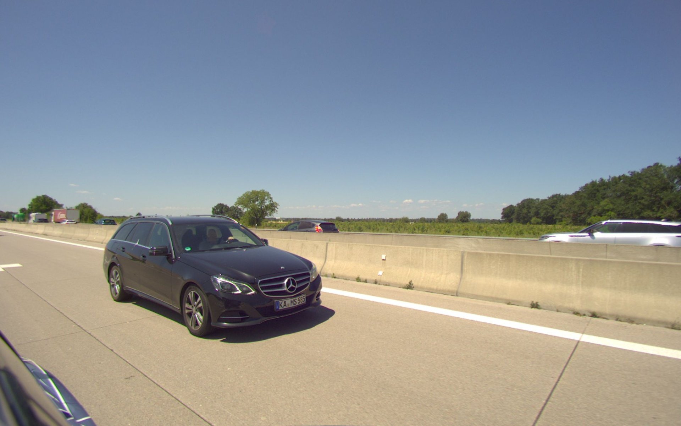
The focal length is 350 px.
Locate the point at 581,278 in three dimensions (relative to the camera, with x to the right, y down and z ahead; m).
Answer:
(3.77, 0.99, 5.41)

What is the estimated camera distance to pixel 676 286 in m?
4.71

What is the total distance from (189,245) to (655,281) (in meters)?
7.82

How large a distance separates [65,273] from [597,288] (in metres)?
11.9

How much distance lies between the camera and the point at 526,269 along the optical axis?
19.4 feet

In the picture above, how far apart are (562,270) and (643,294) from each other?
98cm

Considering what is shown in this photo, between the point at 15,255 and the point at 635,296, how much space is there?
790 inches

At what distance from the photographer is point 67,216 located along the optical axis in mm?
77783

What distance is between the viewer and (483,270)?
20.7 ft

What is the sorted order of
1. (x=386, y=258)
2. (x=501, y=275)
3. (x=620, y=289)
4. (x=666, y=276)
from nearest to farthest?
1. (x=666, y=276)
2. (x=620, y=289)
3. (x=501, y=275)
4. (x=386, y=258)

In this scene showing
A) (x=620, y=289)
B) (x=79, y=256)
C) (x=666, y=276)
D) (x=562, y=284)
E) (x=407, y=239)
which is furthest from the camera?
(x=79, y=256)

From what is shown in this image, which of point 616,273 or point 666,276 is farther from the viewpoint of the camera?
point 616,273

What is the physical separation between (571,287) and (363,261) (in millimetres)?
3994

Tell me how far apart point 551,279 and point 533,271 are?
10.3 inches

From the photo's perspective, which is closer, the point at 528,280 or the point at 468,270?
the point at 528,280

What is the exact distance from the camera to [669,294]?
15.5 ft

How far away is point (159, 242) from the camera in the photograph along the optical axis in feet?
23.8

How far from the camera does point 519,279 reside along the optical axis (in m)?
5.97

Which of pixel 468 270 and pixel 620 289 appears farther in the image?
pixel 468 270

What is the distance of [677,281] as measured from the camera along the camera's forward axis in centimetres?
472

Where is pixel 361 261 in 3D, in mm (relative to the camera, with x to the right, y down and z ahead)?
(595, 1102, 8114)

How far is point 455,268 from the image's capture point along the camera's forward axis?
6702 mm

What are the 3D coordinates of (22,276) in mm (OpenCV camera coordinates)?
(-8062, 1620, 9137)
